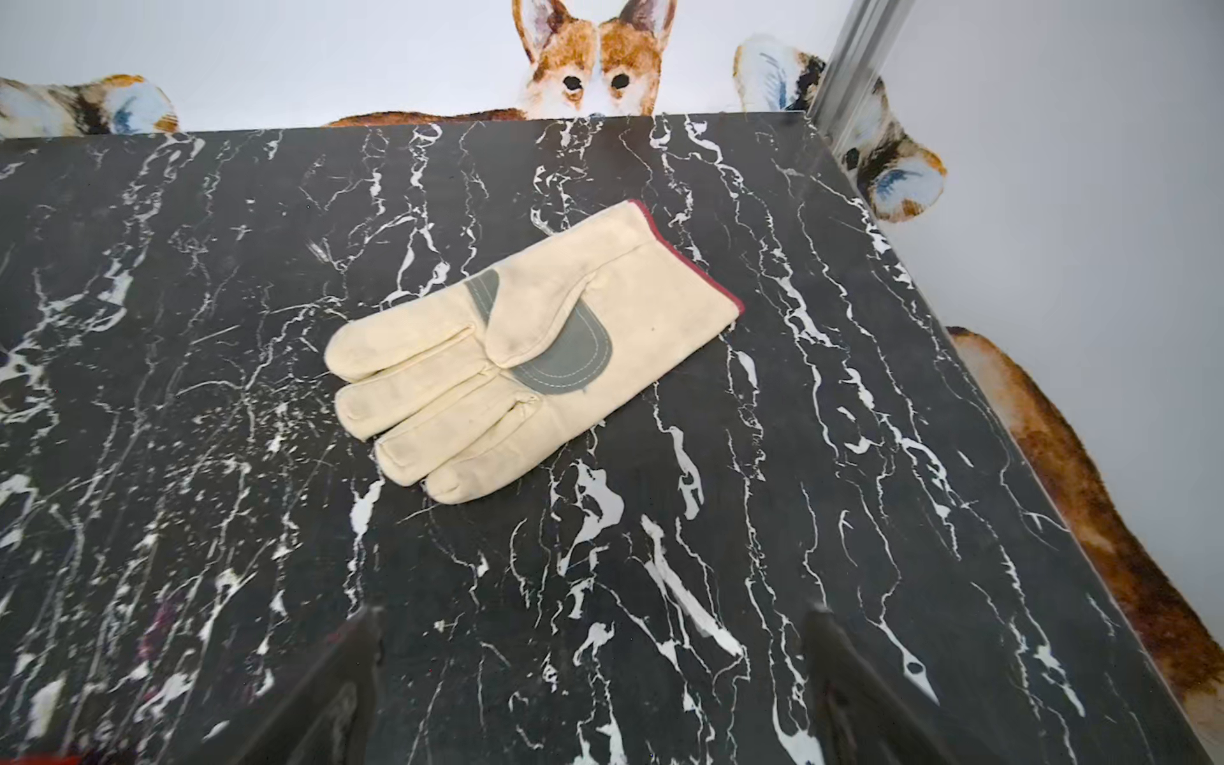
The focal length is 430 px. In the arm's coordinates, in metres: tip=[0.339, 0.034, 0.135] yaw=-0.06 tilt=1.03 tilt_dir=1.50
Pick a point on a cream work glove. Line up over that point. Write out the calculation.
Cream work glove: at (530, 352)
Spot straight below the gripper: (590, 659)
Offset right in the image ≈ -0.040 m
Offset up in the image ≈ 0.153 m
Image right, in the arm's axes = (cos(yaw), sin(yaw)) = (cos(-0.06), sin(-0.06)) = (0.998, -0.060)
Image up, in the arm's axes = (-sin(yaw), cos(yaw)) = (0.060, 0.998)
Move = offset right × image right + offset up × image up = -0.040 × (0.998, -0.060) + 0.153 × (0.060, 0.998) = (-0.031, 0.155) m
Target = tip + move = (0.339, 0.034) + (-0.031, 0.155) = (0.308, 0.189) m
Length of the move = √((-0.031)² + 0.155²) = 0.158 m
Lined up before moving (within 0.02 m)? 0.158 ≥ 0.02, so no
